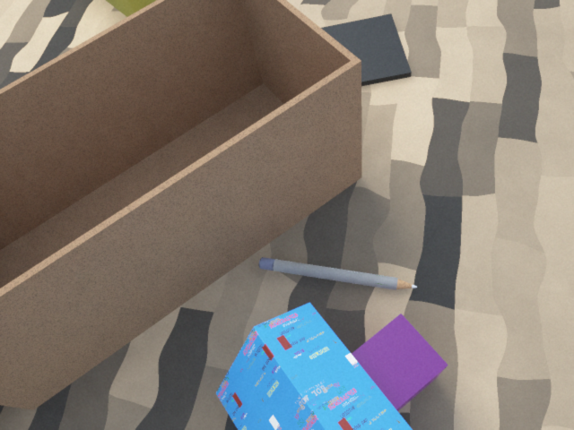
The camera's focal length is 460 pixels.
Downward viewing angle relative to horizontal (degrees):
61
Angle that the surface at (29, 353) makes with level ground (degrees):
90
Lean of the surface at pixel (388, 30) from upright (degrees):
90
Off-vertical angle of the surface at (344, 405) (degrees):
52
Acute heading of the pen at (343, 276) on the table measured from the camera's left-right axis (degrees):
13
